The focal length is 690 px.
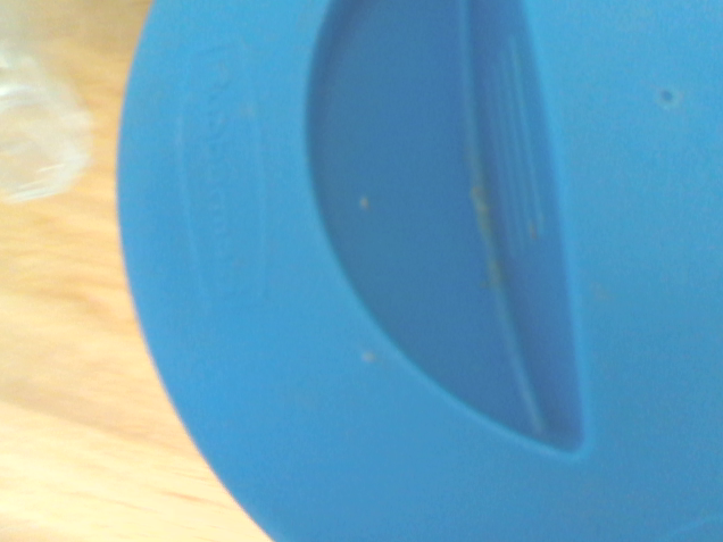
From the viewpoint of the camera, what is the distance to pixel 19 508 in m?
0.353

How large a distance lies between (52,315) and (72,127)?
0.336 ft

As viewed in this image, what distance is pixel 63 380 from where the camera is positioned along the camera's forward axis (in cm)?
36.3

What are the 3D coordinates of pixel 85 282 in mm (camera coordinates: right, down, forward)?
(-147, 6, 371)

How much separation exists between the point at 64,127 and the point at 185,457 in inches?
7.48

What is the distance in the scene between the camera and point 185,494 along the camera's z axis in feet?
1.197

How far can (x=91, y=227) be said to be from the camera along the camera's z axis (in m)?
0.375

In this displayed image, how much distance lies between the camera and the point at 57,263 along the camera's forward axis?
0.370 meters

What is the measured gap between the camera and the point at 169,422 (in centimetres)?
36.8

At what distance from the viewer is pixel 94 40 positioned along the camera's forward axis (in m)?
0.387

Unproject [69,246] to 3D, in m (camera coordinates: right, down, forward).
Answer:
(-0.156, -0.013, 0.372)

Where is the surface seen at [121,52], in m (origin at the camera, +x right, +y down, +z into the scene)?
(-0.134, -0.122, 0.388)

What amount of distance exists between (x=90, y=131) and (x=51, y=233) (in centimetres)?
6.0

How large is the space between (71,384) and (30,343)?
0.030m

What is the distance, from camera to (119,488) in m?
0.361

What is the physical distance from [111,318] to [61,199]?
0.230 feet

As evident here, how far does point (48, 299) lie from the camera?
14.44 inches
